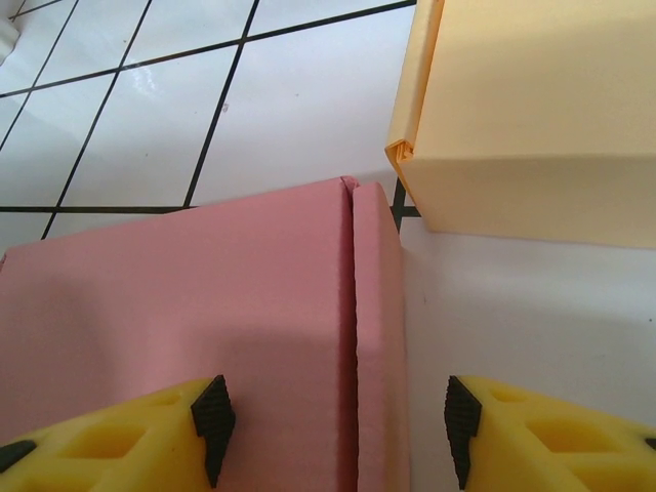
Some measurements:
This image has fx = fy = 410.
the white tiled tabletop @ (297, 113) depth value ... 17.7 cm
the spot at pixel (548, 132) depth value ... 8.5 cm
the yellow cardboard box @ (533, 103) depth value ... 8.8 cm
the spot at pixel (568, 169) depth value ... 8.5 cm
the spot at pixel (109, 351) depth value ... 12.4 cm
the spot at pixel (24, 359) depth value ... 13.7 cm
